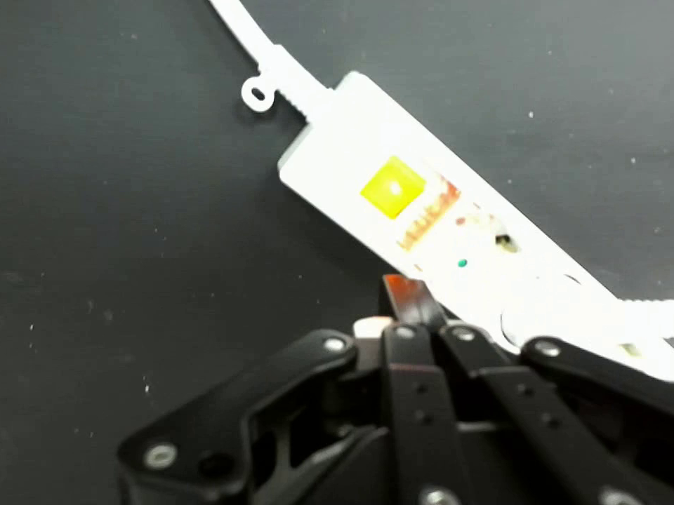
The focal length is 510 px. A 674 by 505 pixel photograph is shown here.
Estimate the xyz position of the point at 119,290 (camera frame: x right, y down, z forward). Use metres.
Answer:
(-0.106, 0.018, 0.245)

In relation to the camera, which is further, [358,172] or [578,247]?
[578,247]

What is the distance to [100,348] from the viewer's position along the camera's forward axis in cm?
25.6

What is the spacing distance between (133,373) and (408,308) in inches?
7.00

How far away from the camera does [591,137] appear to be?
0.791 ft

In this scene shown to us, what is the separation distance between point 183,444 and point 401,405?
0.039 m

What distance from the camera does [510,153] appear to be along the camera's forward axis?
24.0cm

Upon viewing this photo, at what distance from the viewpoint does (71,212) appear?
0.754 ft

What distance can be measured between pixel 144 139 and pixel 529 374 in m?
0.185

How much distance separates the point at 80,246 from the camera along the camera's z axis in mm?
236

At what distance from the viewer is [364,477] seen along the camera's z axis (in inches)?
3.30

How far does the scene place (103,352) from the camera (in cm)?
25.6

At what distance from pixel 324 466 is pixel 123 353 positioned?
0.195 metres

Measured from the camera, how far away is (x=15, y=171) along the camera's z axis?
0.725ft

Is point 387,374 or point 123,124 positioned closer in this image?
point 387,374

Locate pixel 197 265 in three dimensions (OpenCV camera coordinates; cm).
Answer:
(-6.7, 0.6, 24.5)

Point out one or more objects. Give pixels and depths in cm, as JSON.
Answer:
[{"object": "square switch", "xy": [393, 187], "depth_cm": 22.6}]

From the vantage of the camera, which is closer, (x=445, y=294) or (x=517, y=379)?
(x=517, y=379)
